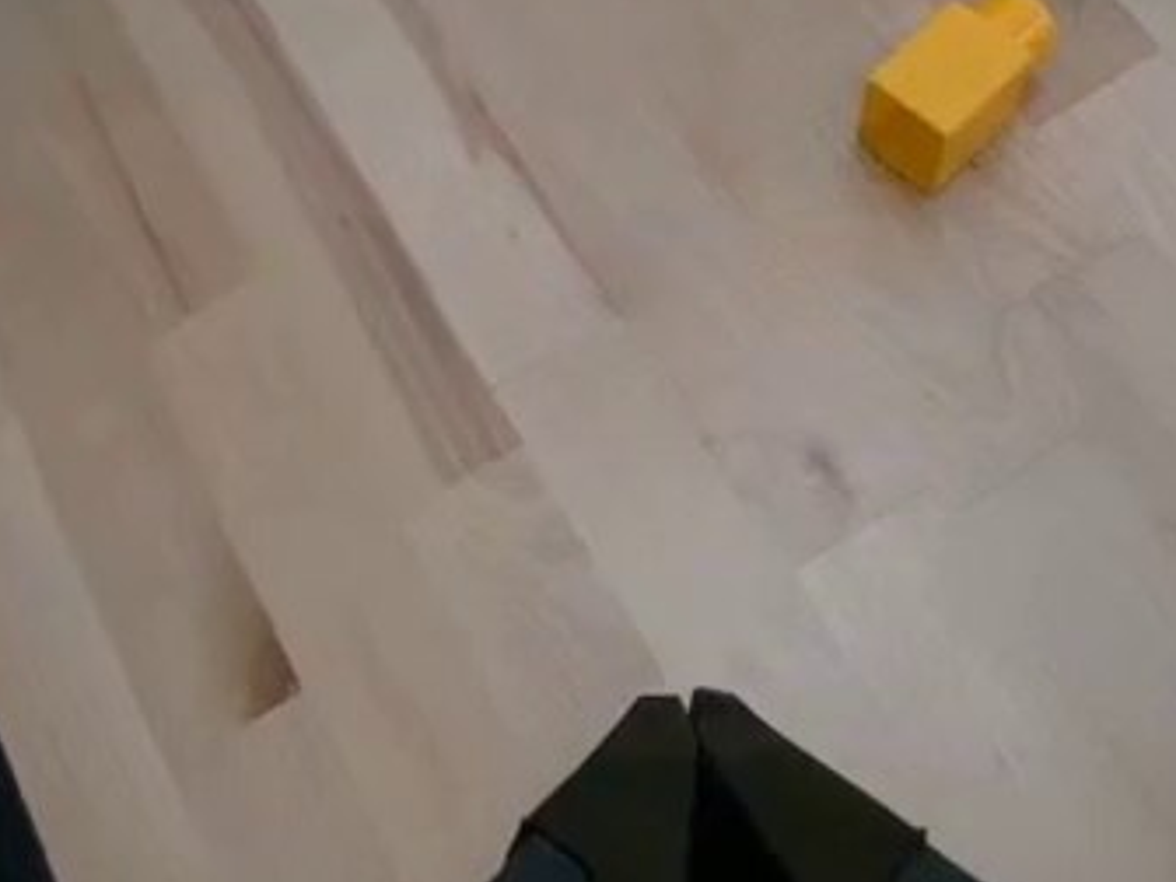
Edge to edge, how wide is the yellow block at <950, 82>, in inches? Around 1.5 inches
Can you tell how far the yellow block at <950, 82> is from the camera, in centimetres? Around 32.5 centimetres
